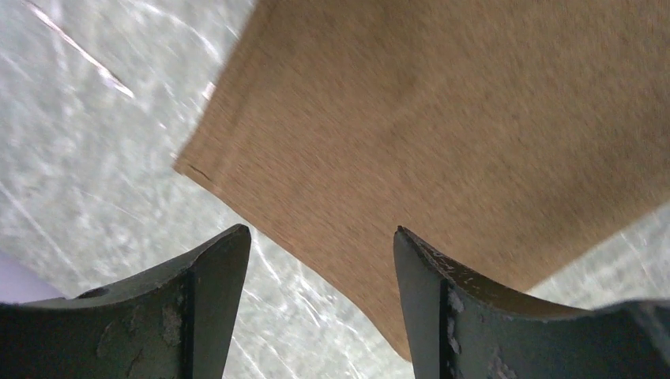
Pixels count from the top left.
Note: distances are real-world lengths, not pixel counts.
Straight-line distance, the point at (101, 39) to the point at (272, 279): 0.22 meters.
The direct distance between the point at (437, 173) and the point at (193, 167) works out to 0.18 meters.
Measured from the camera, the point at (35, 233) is 0.34 meters away.
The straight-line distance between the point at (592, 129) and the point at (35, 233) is 0.47 meters.
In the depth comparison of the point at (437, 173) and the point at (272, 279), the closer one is the point at (437, 173).
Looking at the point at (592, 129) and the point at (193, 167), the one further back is the point at (193, 167).
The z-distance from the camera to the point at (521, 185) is 0.20 meters.
